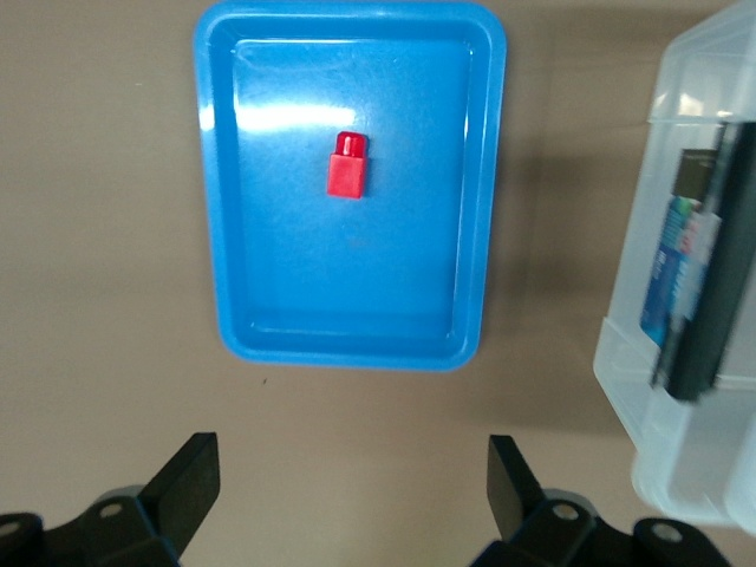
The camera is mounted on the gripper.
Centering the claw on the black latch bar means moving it 8.6 inches to the right and 1.8 inches up.
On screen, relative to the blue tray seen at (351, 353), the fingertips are lower.
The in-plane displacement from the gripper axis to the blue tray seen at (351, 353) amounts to 0.8 inches to the left and 1.3 inches down.
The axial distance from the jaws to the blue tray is 12.1 inches.
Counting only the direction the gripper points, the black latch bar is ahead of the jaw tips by 5.0 inches.
